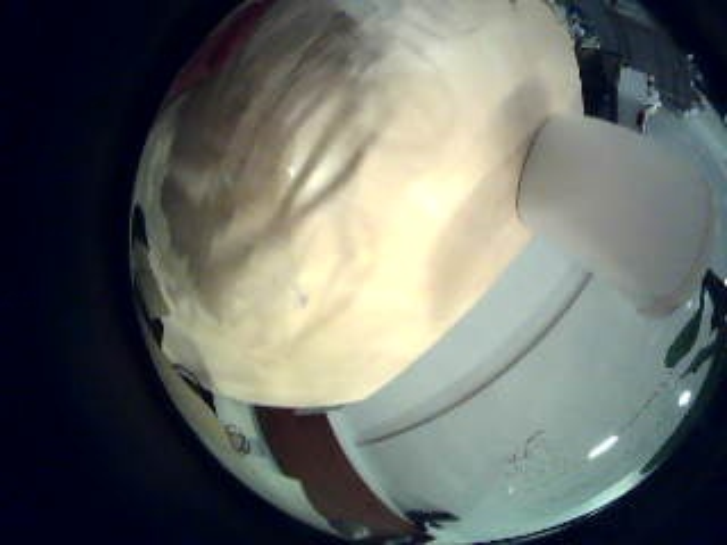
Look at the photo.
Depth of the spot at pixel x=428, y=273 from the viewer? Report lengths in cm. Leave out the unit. 16.6
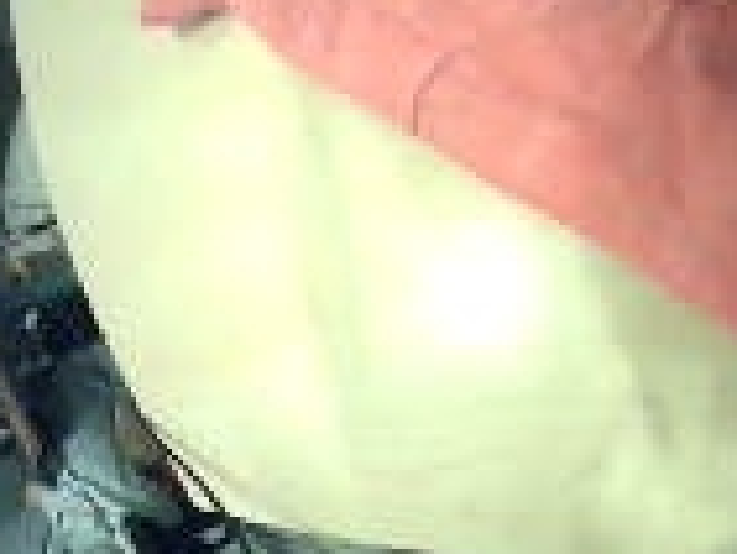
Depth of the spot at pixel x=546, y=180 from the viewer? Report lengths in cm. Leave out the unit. 10.1
